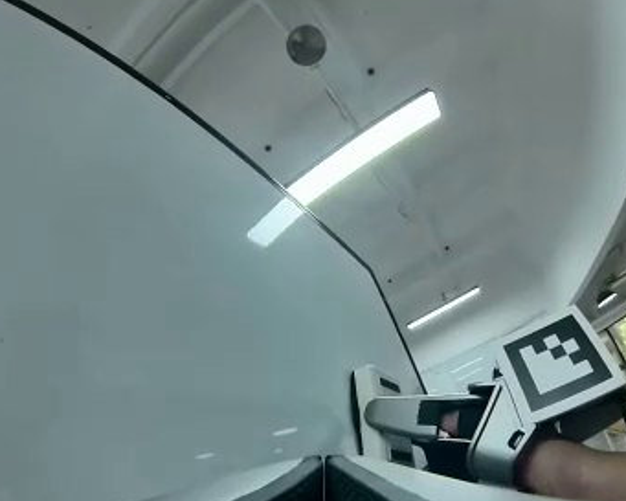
The eraser at (371, 413) appears at a camera distance of 190 millimetres.
Depth comparison of point (270, 287) and point (524, 290): the farther is point (524, 290).
Measured from the camera, point (448, 244) is 4232 millimetres away.
The distance from the camera to point (402, 423) is 160 millimetres.
